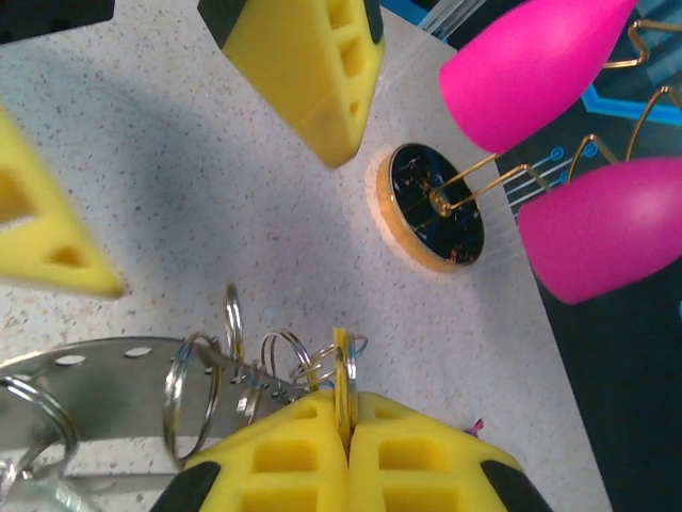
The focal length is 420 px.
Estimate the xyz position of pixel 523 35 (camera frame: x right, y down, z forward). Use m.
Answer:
(0.115, -0.142, 0.262)

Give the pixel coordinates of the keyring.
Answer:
(198,384)

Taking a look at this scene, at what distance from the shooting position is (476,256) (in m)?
0.476

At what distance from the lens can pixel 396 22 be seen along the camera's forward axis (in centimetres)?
61.9

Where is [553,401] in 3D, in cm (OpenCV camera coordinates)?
(25.5, 17.1, 50.0)

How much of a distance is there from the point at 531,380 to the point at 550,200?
282 millimetres

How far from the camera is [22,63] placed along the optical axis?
0.273 meters

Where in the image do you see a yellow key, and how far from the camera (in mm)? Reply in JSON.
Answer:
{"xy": [342, 357], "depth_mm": 90}

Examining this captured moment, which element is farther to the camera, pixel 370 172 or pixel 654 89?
pixel 654 89

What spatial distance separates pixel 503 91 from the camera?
27.6cm

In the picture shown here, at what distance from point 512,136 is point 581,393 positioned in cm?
39.2

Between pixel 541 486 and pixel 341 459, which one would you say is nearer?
pixel 341 459

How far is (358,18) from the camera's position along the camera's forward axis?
12.0 cm

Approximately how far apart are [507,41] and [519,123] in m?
0.054

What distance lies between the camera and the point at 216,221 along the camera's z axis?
0.317m

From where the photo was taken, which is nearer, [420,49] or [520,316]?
[520,316]

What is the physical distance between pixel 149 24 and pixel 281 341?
28.6 cm

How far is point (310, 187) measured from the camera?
0.389 meters

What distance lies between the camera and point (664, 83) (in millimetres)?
482
